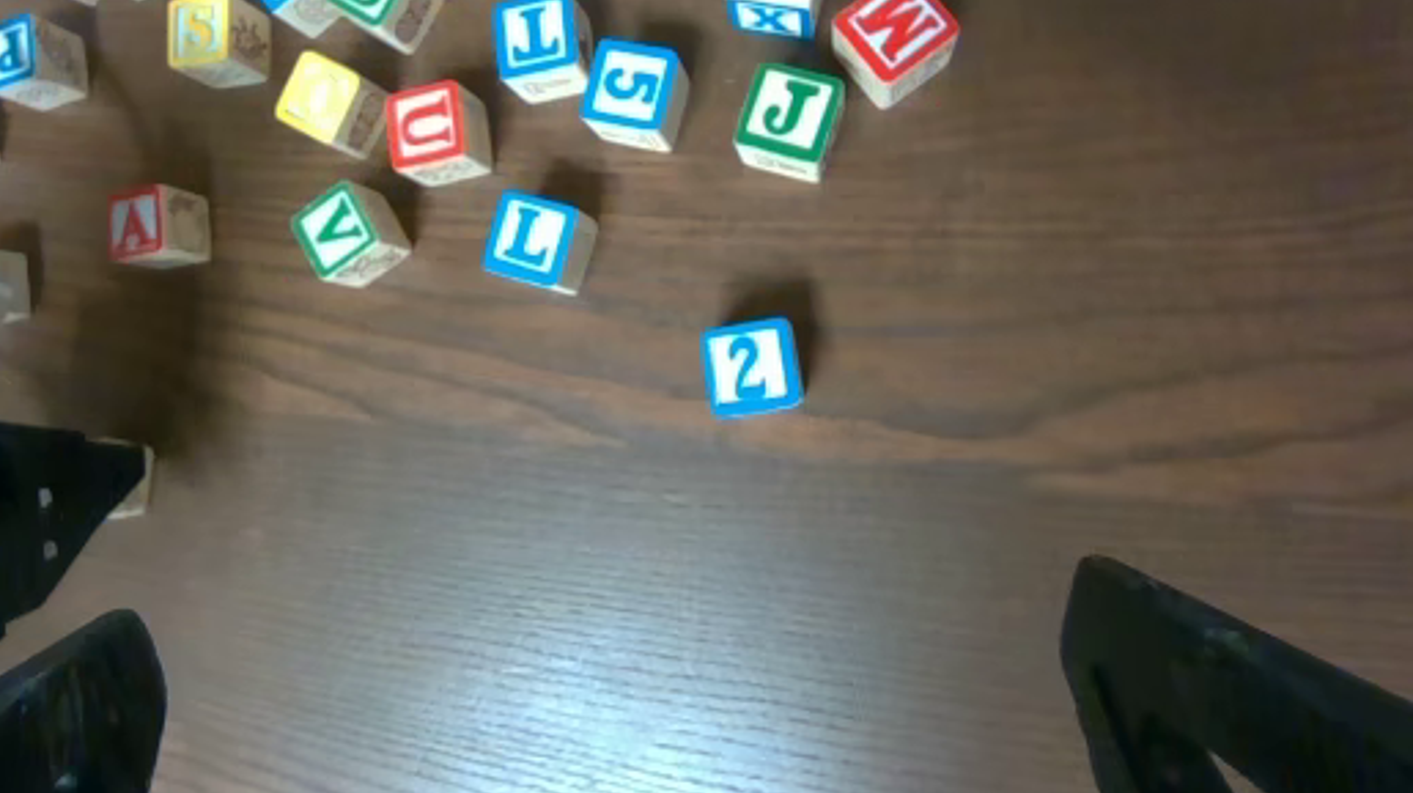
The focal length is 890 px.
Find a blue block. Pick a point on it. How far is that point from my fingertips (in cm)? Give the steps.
Where the fingertips would meet: pixel (579, 660), depth ≈ 9.5 cm
Blue block: pixel (744, 349), depth ≈ 29.9 cm
Ahead = object depth - fingertip depth = 29.9 - 9.5 = 20.4 cm
Right of the fingertips ≈ 5.5 cm
Down from the fingertips ≈ -2.9 cm
Total distance = √(ahead² + right² + down²) = √(20.4² + 5.5² + (-2.9)²) = 21.3 cm
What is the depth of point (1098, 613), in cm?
8.9
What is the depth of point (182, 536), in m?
0.392
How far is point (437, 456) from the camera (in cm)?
36.0
